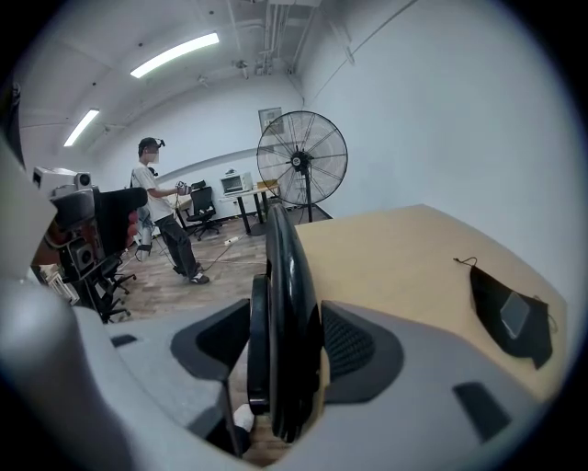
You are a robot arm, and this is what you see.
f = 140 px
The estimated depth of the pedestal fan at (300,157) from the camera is 1.0 metres.
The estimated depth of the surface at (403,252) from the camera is 0.4 metres.
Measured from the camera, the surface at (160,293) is 1.3 metres away.
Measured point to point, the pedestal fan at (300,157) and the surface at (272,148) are 0.3 metres apart.
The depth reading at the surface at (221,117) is 2.2 metres.
